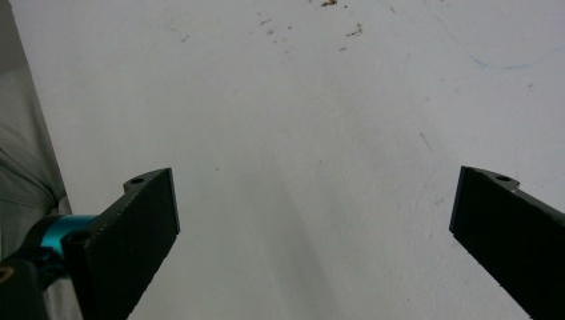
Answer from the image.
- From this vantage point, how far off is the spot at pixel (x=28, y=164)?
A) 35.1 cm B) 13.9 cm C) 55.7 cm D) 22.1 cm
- A) 35.1 cm
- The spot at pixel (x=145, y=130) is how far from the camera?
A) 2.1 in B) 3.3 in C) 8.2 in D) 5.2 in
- C) 8.2 in
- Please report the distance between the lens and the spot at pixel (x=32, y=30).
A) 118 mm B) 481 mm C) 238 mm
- C) 238 mm
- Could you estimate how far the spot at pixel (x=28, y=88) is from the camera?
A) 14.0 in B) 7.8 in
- A) 14.0 in
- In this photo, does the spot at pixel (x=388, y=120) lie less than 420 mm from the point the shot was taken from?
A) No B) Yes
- B) Yes
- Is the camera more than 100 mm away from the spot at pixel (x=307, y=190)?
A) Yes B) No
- A) Yes
